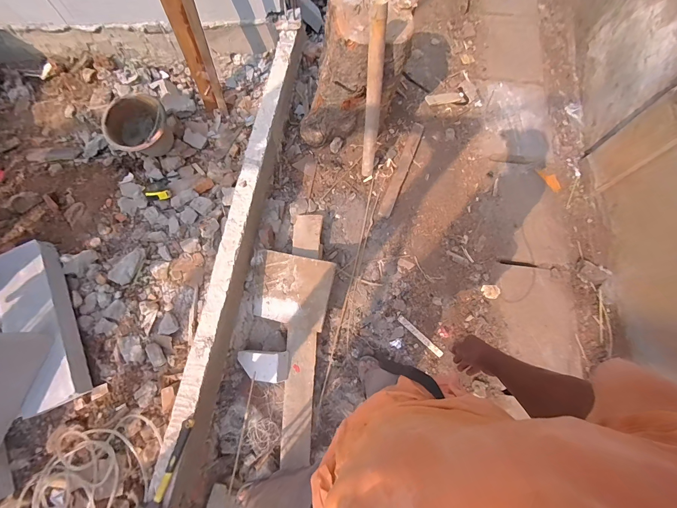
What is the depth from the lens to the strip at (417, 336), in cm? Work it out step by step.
Opposite edges: (398, 316), (442, 356)
Actual span across the line of sight ≈ 26.0 cm
Apparent span = sqrt((442 - 398)^2 + (356 - 316)^2) = 59 px
Focal length ≈ 300 px
Distance from the camera = focal length * actual span / apparent span = 300 * 26.0 / 59 = 132.2 cm
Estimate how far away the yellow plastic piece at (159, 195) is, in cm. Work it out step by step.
Opposite edges: (145, 196), (171, 193)
Actual span across the line of sight ≈ 10.9 cm
Apparent span = sqrt((171 - 145)^2 + (196 - 193)^2) = 26 px
Distance from the camera = focal length * actual span / apparent span = 300 * 10.9 / 26 = 125.8 cm
